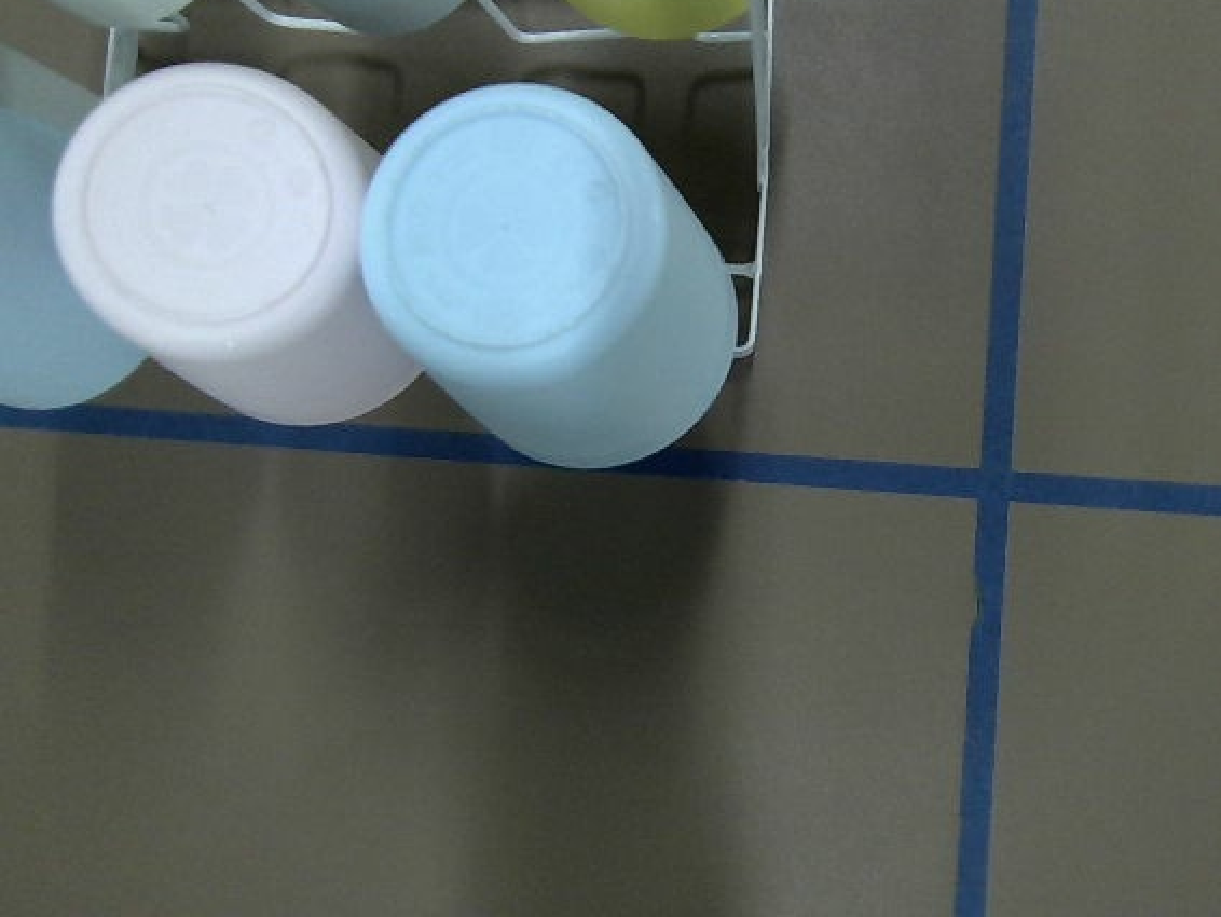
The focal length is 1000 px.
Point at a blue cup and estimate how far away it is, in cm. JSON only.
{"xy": [553, 281], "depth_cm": 17.6}
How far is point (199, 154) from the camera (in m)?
0.185
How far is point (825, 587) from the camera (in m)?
0.327
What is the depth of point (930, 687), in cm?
32.2
